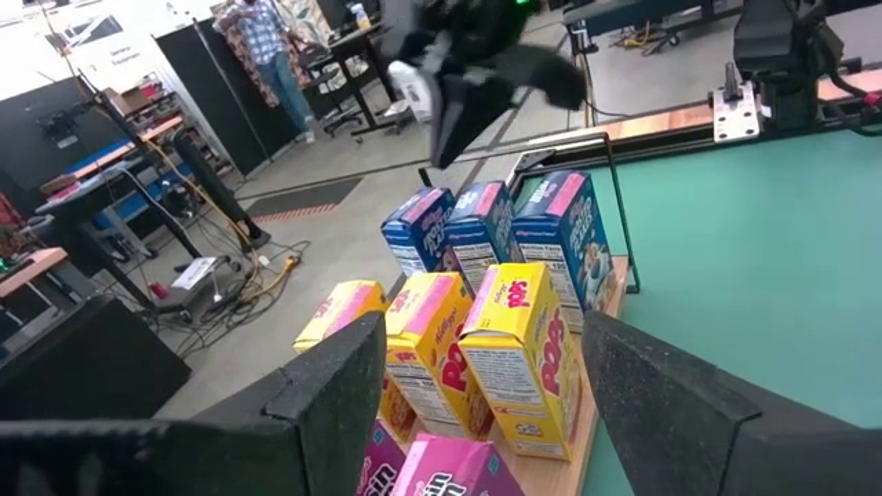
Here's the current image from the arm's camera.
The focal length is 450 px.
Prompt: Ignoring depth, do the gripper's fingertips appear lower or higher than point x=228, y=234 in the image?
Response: Lower

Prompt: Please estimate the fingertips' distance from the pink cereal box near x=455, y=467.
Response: Roughly 11.4 centimeters

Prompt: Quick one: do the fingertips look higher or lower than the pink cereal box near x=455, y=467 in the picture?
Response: Higher

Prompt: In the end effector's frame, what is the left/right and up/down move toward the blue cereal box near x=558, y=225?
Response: Right by 7.2 centimeters / down by 3.7 centimeters

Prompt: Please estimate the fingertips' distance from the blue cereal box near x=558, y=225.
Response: Roughly 23.0 centimeters

